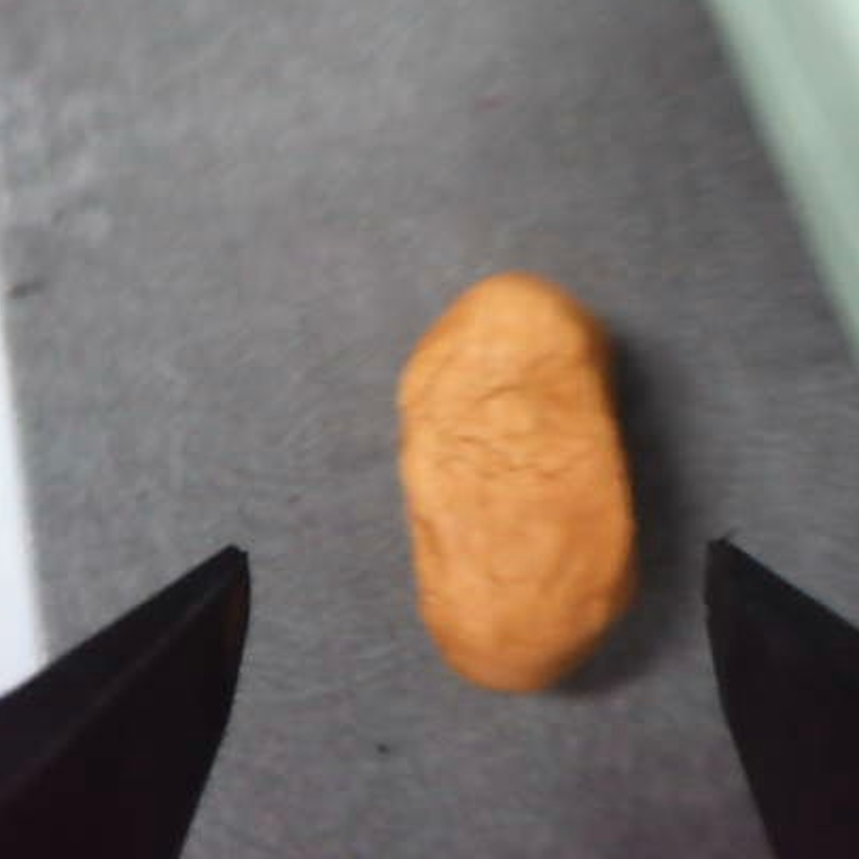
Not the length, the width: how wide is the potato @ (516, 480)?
~4.9 cm
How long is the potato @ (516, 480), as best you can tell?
~9.2 cm
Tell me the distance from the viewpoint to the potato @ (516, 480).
~20.4 cm
